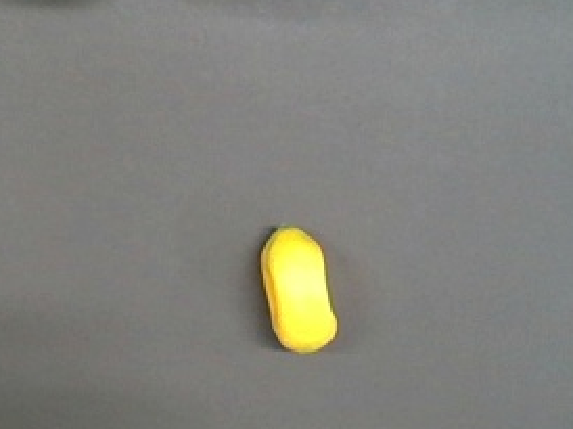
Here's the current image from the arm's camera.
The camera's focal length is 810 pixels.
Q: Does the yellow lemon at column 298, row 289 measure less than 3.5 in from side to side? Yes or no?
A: yes
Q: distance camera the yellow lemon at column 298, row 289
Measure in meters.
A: 0.530 m
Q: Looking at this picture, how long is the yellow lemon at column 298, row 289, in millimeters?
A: 86 mm
